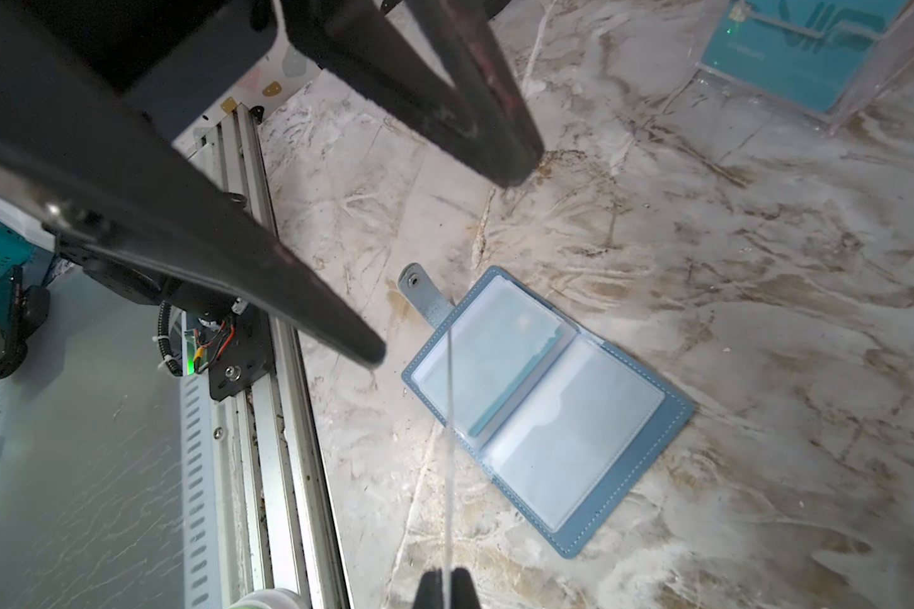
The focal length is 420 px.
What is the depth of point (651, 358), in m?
0.245
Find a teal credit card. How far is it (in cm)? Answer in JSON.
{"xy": [805, 64], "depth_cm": 24.2}
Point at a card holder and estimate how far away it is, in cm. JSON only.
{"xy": [565, 419], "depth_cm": 24.4}
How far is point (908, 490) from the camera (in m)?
0.182
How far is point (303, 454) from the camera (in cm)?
33.2
